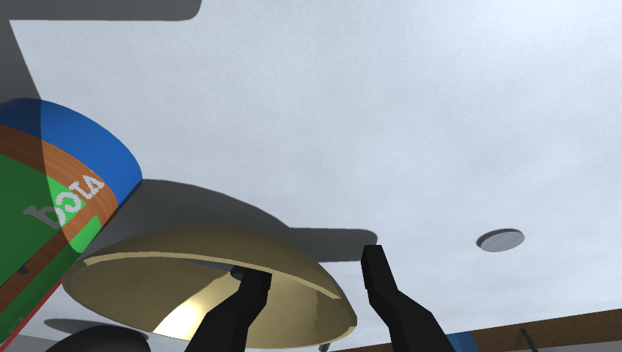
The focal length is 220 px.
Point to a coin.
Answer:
[502,240]

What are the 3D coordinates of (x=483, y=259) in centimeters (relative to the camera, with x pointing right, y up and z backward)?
(9.9, -4.8, -12.6)

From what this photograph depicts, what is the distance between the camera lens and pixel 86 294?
101mm

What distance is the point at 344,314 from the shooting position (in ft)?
0.370

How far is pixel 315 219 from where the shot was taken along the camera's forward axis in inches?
4.23

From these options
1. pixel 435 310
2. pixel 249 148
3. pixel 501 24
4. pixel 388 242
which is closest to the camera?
pixel 501 24

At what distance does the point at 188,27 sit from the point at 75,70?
4.0 cm

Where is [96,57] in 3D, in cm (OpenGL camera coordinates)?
(-6.0, 3.3, -6.2)

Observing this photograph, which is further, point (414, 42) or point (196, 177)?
point (196, 177)

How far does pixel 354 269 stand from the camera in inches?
5.54

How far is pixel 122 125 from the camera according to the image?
0.076 meters

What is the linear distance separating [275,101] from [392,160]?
47 mm

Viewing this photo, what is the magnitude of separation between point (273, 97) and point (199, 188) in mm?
55

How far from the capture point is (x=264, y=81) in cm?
6.4

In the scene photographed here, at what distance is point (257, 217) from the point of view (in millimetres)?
108

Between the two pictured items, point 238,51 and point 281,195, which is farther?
point 281,195

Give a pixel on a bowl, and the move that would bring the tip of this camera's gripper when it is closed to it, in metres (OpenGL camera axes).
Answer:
(199, 288), offset (-0.079, -0.036, -0.035)

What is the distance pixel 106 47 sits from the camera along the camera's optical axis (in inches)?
2.37

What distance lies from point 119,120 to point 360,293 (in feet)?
0.574
